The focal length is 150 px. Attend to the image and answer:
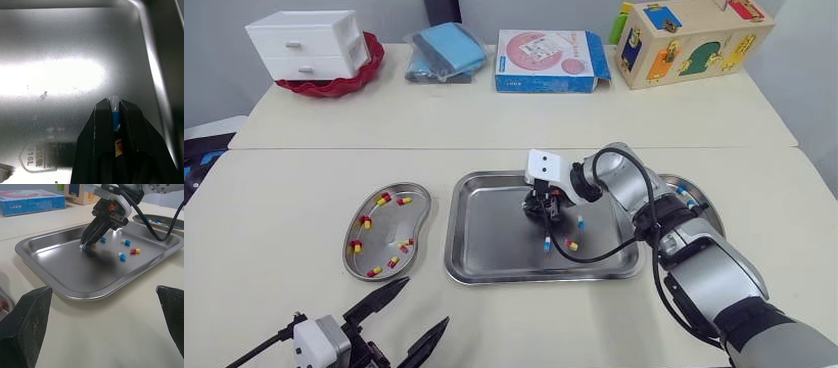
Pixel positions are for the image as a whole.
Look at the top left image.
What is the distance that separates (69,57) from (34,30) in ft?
0.124

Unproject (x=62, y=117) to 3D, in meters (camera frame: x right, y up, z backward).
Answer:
(-0.020, -0.017, -0.103)

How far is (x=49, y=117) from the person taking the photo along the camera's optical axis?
0.103m

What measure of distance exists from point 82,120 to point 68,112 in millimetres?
11

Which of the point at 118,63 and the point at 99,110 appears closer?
the point at 99,110

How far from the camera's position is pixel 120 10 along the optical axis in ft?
0.434

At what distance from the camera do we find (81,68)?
11.4 centimetres

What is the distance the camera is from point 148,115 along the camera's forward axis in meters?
0.104

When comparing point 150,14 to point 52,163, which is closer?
point 52,163

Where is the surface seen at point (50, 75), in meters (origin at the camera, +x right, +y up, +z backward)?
(-0.031, 0.012, -0.112)

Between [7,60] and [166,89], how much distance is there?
120mm

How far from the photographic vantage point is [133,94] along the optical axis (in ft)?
0.358

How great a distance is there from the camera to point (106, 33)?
0.125m

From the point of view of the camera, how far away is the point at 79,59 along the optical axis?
116mm

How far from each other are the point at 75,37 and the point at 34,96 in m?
0.057

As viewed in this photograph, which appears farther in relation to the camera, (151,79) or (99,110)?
(151,79)

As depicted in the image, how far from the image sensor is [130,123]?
6.9 centimetres
